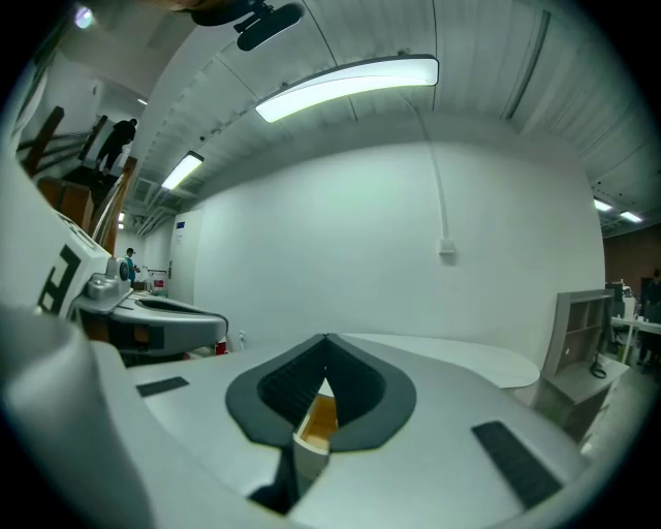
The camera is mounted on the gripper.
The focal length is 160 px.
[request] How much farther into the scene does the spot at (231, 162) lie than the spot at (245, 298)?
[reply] 0.36 metres
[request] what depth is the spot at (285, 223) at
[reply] 1.34 metres
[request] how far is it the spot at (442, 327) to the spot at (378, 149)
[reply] 1.39 metres
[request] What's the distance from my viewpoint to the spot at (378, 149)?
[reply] 1.08 metres
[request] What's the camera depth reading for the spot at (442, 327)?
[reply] 0.82 metres
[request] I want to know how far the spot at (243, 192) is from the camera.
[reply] 1.65 metres
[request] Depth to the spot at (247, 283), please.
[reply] 1.46 metres
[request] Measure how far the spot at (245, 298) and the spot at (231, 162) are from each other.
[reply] 1.93 metres
